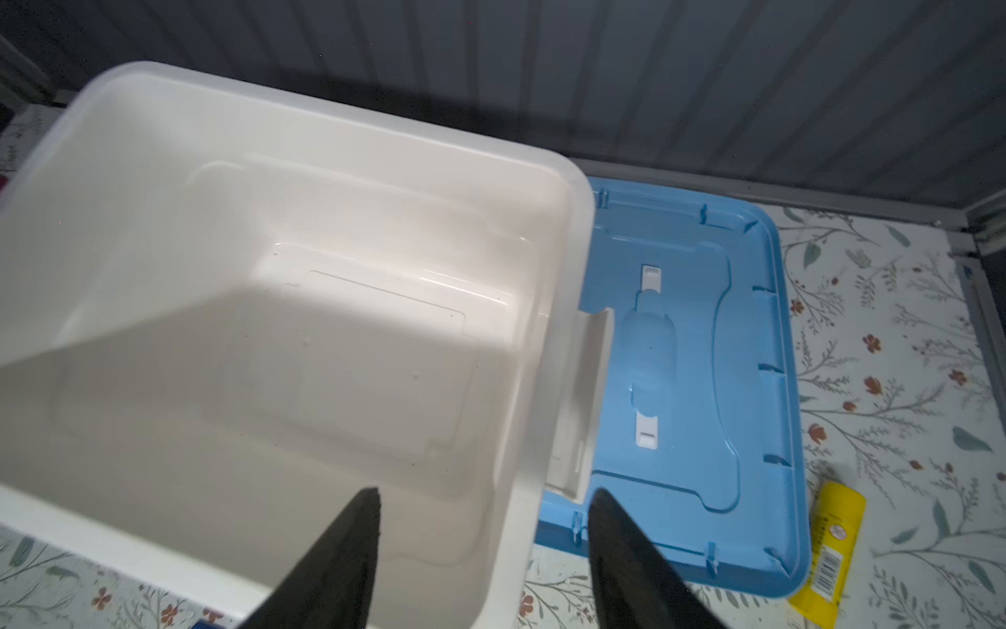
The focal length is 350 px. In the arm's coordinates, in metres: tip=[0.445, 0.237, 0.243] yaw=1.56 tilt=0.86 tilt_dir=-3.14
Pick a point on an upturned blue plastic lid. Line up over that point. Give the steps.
Upturned blue plastic lid: pixel (708, 354)
Going straight down, the gripper lands at: (485, 476)
Error right in the image ≈ 0.211 m
Error up in the image ≈ 0.097 m
Image right, in the arm's axes = (cos(yaw), sin(yaw)) = (cos(1.56), sin(1.56)) = (0.011, 1.000)
Image up, in the arm's axes = (-sin(yaw), cos(yaw)) = (-1.000, 0.011)
Move = error right * image right + error up * image up = 0.211 * (0.011, 1.000) + 0.097 * (-1.000, 0.011) = (-0.095, 0.212) m
Goal = tip + move = (0.445, 0.237) + (-0.095, 0.212) = (0.350, 0.449) m
Length of the move = sqrt((-0.095)^2 + 0.212^2) = 0.232 m
Lined up to begin with (within 0.02 m)? 0.232 >= 0.02, so no
